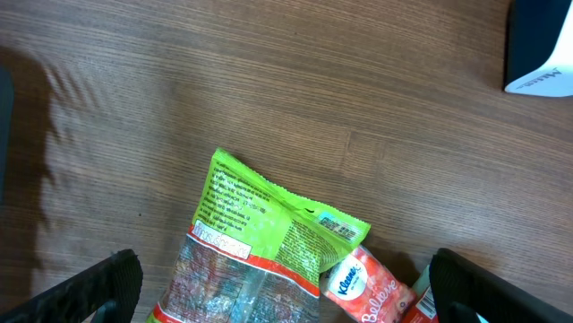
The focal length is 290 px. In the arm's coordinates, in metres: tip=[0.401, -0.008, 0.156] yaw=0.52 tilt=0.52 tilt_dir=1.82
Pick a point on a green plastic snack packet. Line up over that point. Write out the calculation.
Green plastic snack packet: pixel (269, 237)
Going straight down, the gripper lands at: (260, 213)
Error right in the image ~ 0.007 m
Error up in the image ~ -0.019 m
Image right, in the arm's axes = (cos(yaw), sin(yaw)) = (cos(0.52), sin(0.52)) = (0.868, 0.497)
Image up, in the arm's axes = (-sin(yaw), cos(yaw)) = (-0.497, 0.868)
Move = error right * image right + error up * image up = 0.007 * (0.868, 0.497) + (-0.019) * (-0.497, 0.868) = (0.016, -0.013) m
Target = tip + move = (0.401, -0.008) + (0.016, -0.013) = (0.417, -0.021) m
Length of the move = sqrt(0.016**2 + (-0.013)**2) = 0.021 m
Already lined up (within 0.02 m)? 0.021 >= 0.02, so no
